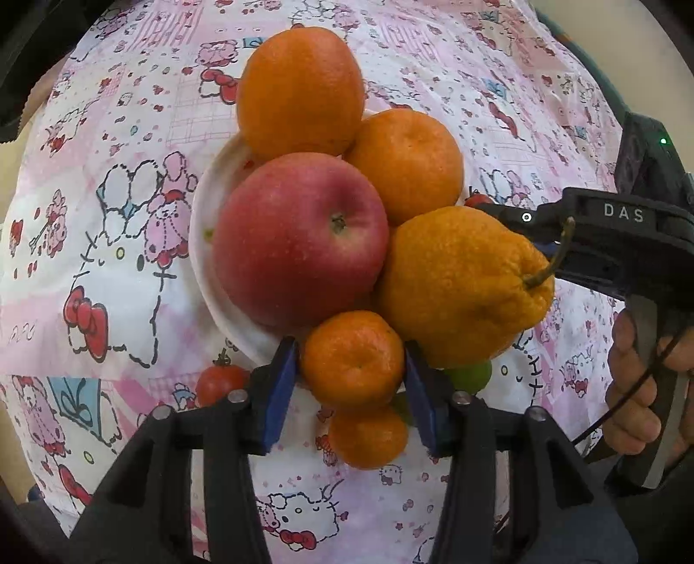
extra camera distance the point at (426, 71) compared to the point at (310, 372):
14.9 centimeters
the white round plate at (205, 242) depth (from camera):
12.3 centimeters
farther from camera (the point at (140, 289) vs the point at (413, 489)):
the point at (413, 489)
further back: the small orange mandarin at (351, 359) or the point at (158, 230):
the point at (158, 230)
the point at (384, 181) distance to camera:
13.3 centimeters
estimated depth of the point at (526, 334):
20.7 centimeters
